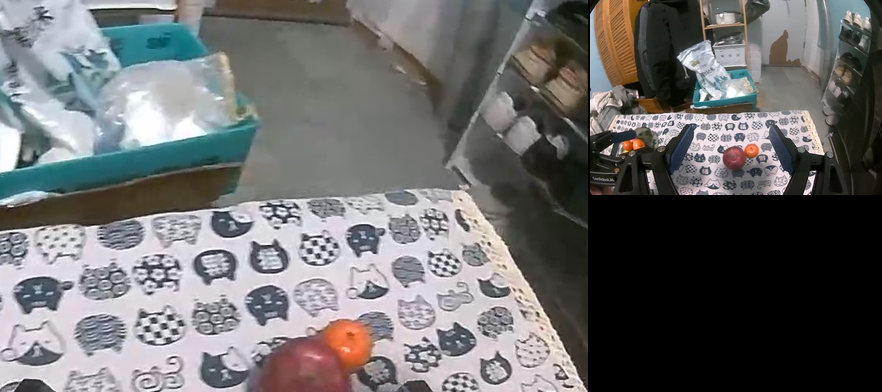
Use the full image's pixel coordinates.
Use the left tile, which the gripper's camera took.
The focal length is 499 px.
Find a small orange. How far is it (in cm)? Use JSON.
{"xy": [346, 342], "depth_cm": 37.9}
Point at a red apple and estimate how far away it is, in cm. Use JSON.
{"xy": [303, 390], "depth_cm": 32.9}
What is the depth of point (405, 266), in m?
0.487
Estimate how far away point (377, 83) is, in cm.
154.3
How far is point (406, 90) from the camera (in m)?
1.558
